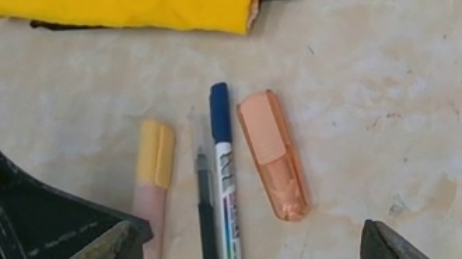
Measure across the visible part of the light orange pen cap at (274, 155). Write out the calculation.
True span ≈ 8.4 cm
Endpoints: (254, 94), (296, 220)
Span in the image = √((296 − 254)² + (220 − 94)²) = 133 px
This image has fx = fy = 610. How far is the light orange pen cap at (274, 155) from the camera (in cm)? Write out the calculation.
Depth = focal length × true span ÷ span in the image = 610 × 8.4 ÷ 133 = 38.5 cm
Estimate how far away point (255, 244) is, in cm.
36.4
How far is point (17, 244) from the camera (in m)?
0.309
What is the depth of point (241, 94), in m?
0.400
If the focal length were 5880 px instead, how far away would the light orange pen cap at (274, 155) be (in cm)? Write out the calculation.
Depth = focal length × true span ÷ span in the image = 5880 × 8.4 ÷ 133 = 371.4 cm
